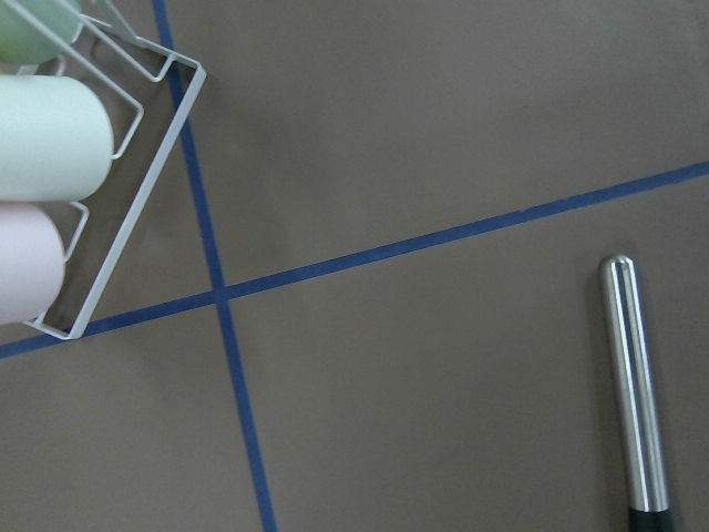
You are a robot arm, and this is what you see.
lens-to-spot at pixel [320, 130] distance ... 15.6 inches
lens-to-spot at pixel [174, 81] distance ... 15.8 inches
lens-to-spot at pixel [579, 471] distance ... 14.6 inches
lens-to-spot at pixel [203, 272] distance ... 15.3 inches
